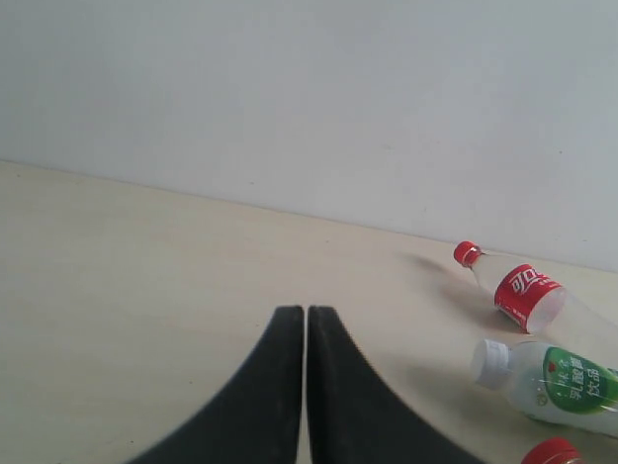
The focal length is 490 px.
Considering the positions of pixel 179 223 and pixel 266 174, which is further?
pixel 266 174

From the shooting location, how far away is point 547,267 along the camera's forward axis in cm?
72.6

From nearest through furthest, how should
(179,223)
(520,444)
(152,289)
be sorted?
1. (520,444)
2. (152,289)
3. (179,223)

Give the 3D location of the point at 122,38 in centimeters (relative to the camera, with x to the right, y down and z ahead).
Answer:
(-22.4, -23.2, 57.7)

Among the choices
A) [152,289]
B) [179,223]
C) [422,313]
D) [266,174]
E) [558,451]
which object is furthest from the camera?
[266,174]

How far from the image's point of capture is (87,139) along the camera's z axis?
2.099 feet

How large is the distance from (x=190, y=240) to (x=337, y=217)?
0.746 feet

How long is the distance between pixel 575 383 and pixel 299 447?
13.95 inches

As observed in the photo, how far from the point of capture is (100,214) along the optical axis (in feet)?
1.936

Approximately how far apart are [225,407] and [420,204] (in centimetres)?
65.4

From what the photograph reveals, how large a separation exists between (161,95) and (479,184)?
446 mm

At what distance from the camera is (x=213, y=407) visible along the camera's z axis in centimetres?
7.5

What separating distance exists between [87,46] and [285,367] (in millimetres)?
612

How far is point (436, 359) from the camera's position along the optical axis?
0.477m

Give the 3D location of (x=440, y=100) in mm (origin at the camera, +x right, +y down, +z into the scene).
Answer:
(170, -170, 627)

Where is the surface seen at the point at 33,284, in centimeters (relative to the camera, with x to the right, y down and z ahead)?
(-25.3, 4.8, 45.2)

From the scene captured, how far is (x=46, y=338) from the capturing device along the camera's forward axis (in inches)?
15.63

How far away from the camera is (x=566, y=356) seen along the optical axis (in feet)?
1.303

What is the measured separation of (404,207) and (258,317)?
31.7cm

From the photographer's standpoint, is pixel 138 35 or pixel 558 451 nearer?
pixel 558 451

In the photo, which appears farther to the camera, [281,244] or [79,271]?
[281,244]

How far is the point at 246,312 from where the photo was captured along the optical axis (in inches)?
18.91

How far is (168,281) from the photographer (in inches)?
19.60
